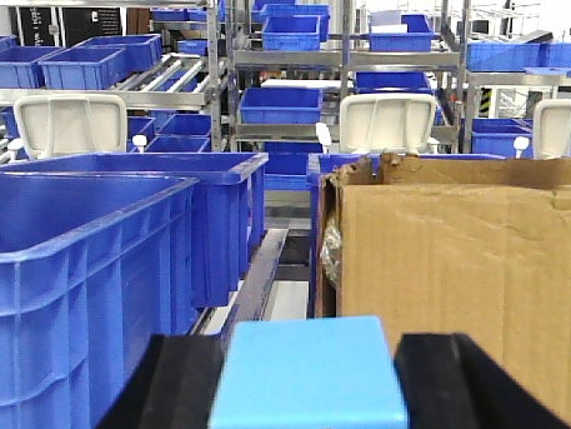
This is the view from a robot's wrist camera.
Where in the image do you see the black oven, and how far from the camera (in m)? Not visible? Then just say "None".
None
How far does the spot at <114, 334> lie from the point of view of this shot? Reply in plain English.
Somewhere near 0.432 metres.
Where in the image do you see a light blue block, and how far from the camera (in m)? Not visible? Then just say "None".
<304, 388>, 0.094 metres
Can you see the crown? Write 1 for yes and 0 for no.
0
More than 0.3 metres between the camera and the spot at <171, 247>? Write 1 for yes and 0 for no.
1
